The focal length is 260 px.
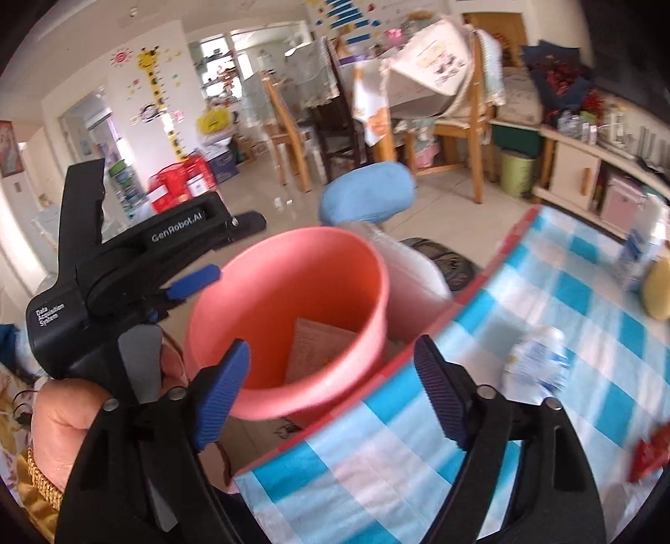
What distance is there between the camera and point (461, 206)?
118.0cm

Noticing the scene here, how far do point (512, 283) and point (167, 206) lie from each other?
2.92 metres

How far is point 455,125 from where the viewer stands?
38.45 inches

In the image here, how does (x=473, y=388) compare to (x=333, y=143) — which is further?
(x=333, y=143)

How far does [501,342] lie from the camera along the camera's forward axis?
0.648 ft

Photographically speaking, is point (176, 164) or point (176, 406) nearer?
point (176, 406)

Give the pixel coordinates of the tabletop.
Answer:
(565, 293)

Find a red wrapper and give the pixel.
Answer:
(651, 452)

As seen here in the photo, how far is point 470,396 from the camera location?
6.9 cm

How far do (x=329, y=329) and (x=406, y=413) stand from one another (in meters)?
0.20

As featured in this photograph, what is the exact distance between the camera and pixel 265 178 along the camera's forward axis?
2.24 metres

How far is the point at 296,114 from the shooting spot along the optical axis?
1425 mm

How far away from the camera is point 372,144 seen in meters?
1.14

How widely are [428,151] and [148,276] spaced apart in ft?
5.84

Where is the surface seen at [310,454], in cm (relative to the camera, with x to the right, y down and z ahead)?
(-1.6, 14.4, 16.7)

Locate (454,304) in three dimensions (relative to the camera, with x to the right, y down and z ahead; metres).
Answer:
(0.130, 0.033, 0.247)

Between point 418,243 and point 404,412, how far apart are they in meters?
0.52

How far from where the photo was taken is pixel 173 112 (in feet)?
6.84
